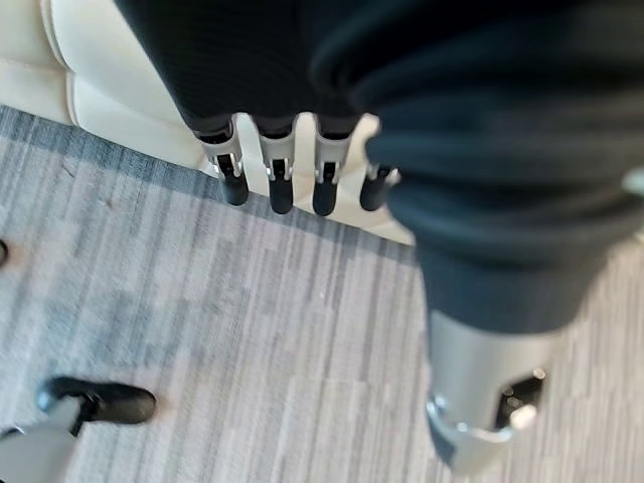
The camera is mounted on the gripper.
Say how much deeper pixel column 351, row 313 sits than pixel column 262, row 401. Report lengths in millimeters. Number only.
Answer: 118
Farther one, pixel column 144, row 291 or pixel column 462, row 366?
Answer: pixel column 144, row 291
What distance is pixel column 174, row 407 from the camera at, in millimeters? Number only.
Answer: 598
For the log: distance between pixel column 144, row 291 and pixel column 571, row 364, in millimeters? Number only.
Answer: 1555
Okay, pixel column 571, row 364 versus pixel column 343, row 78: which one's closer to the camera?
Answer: pixel column 343, row 78
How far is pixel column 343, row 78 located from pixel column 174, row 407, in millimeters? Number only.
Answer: 686
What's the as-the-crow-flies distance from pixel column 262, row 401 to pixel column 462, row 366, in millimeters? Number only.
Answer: 688
